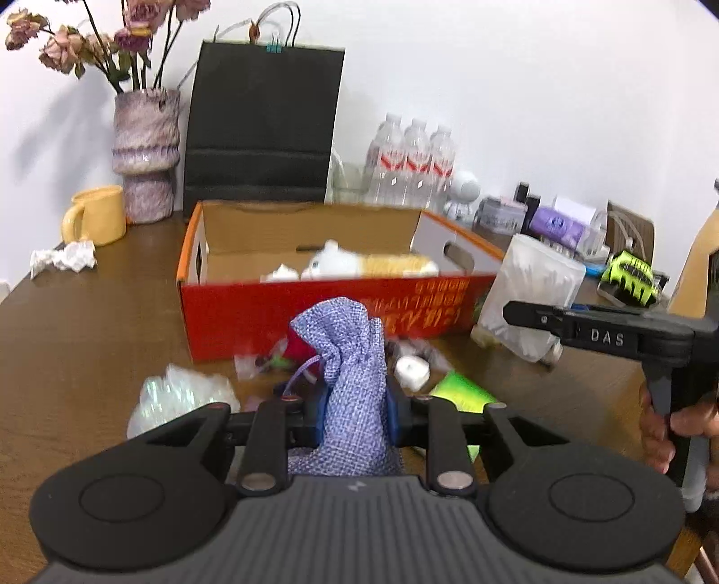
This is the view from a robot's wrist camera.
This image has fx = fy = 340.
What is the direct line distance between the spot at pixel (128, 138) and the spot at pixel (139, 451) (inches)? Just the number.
22.5
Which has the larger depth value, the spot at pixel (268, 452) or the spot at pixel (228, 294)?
spot at pixel (228, 294)
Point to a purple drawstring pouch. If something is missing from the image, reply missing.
(353, 359)
